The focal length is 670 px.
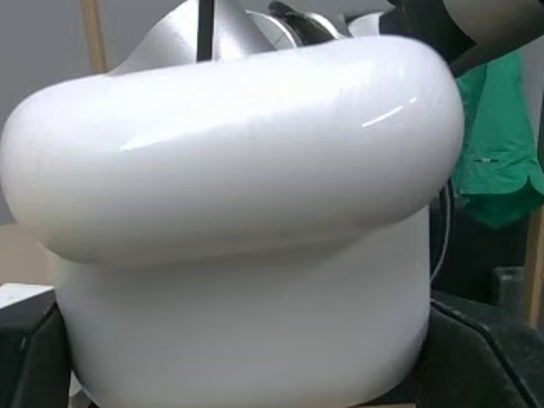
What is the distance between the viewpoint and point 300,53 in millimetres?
77

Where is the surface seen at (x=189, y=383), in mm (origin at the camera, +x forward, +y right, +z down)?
(86, -11, 24)

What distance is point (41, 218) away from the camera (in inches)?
2.81

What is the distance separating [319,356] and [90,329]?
1.18 inches

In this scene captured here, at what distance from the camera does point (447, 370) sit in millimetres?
86

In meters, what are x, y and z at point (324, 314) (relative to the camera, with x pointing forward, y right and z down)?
(0.084, 0.006, 0.014)

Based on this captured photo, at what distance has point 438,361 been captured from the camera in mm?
88

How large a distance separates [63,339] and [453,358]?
51 millimetres

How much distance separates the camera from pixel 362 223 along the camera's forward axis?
0.08 metres

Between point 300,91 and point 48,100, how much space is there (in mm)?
28

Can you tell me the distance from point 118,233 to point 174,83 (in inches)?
0.69

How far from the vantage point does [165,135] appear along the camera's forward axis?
7.0cm

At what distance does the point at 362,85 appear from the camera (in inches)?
2.88

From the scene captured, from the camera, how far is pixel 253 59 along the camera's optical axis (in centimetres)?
7.7

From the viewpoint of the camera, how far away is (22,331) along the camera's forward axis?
3.06 inches

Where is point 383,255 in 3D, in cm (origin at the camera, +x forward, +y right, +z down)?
(8.3, 1.3, 0.6)
